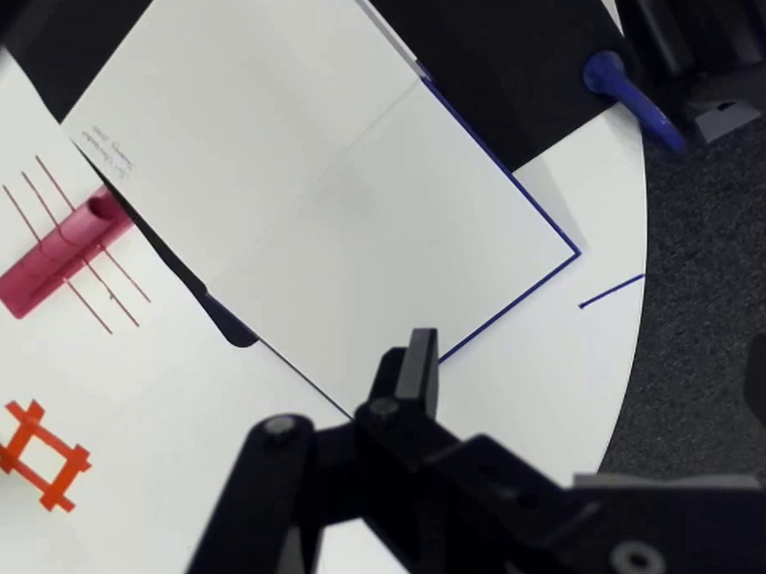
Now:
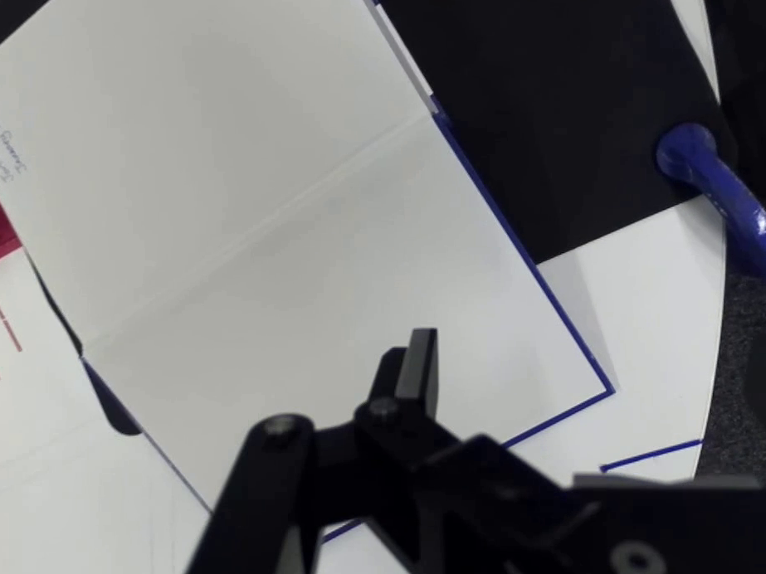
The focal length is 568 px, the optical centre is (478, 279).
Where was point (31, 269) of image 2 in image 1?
[146, 240]
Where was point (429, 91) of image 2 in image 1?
[413, 57]
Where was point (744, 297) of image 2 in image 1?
[712, 168]
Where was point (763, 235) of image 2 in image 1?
[665, 128]
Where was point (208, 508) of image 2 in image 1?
[315, 382]
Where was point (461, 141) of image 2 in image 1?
[444, 91]
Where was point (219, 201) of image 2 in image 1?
[282, 166]
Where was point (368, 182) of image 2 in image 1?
[384, 134]
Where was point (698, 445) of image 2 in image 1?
[642, 278]
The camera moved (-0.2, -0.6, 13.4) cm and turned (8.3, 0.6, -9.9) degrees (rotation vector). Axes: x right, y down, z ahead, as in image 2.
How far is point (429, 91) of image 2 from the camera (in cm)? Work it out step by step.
In image 1: (413, 57)
Lens distortion: small
With the camera's turn undone = (413, 57) rotated by (-8.3, -0.6, 9.9) degrees = (441, 139)
Shift in y = 139 − 91 = 48 px
Pixels from centre = 139 − 279 = -140 px
Depth = (focal length × move down − pixels from centre × move ahead) ÷ shift = (568 × (-0.6) − (-140) × 13.4) ÷ 48 = (-340.8 − (-1876)) ÷ 48 = 1535.2 ÷ 48 = 32.0 cm
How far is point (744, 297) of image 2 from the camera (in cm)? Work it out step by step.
In image 1: (712, 168)
Lens distortion: small
With the camera's turn undone = (712, 168) rotated by (-8.3, -0.6, 9.9) degrees = (711, 292)
Shift in x = 711 − 744 = -33 px
Pixels from centre = 711 − 478 = 233 px
Depth = (focal length × move right − pixels from centre × move ahead) ÷ shift = (568 × (-0.2) − 233 × 13.4) ÷ (-33) = (-113.6 − 3122.2) ÷ (-33) = -3235.8 ÷ (-33) = 98.1 cm
